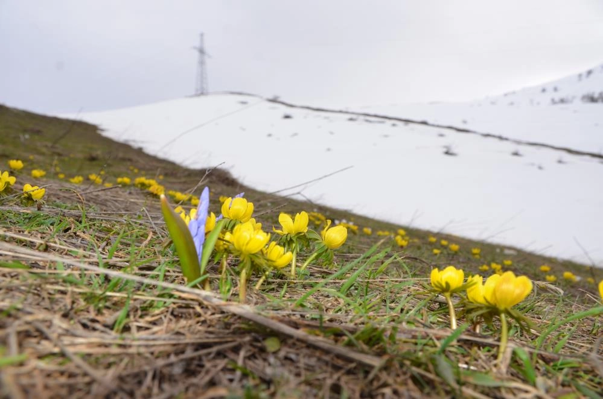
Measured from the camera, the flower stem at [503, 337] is 28.7 centimeters away.
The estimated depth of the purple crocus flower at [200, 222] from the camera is 33.5 centimeters.
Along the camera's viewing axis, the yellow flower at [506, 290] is 28.6 centimeters out.
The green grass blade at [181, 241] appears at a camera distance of 29.5 centimeters.
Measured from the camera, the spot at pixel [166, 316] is 29.1 centimeters away.
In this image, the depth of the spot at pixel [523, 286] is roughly 28.6 centimeters.
